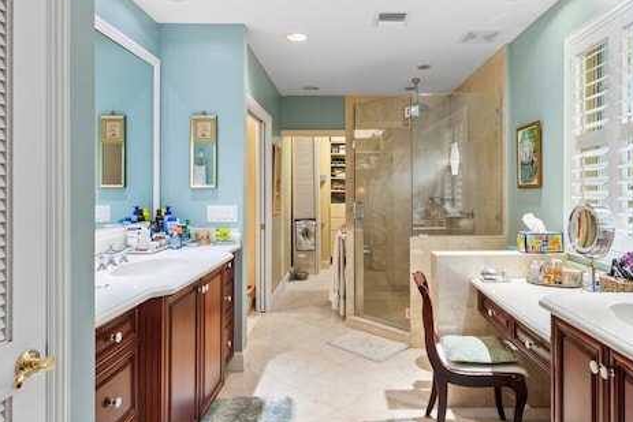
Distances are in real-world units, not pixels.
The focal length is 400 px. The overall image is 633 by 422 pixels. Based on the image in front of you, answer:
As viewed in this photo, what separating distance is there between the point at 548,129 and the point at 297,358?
2483 mm

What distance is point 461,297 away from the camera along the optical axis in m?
2.36

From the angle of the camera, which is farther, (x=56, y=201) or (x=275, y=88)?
(x=275, y=88)

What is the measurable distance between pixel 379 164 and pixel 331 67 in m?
1.06

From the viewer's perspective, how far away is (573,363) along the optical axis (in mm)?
1216

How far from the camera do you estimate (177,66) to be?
2967 mm

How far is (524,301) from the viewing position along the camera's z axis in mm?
1836

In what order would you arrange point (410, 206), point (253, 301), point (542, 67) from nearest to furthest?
point (542, 67)
point (410, 206)
point (253, 301)

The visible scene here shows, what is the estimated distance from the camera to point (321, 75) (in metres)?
4.12

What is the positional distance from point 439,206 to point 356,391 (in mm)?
1847

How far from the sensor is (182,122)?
2.98 meters

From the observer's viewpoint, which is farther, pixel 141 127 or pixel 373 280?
pixel 373 280

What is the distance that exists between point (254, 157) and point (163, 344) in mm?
2863

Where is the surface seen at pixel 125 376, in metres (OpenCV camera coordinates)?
(-0.70, 0.61, 1.52)

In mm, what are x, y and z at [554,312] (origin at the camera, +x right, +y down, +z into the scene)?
(785, 332, 1264)

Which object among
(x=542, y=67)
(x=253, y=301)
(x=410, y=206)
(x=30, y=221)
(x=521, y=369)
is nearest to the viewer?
(x=30, y=221)

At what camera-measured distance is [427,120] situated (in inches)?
147

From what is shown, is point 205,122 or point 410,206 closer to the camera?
point 205,122

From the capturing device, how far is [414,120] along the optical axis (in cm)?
376

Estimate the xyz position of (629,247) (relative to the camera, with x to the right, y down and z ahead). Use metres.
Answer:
(1.52, 0.18, 1.84)

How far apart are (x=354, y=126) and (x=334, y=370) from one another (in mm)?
2510

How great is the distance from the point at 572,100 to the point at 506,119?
2.97 ft

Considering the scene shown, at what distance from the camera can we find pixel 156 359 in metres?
1.67
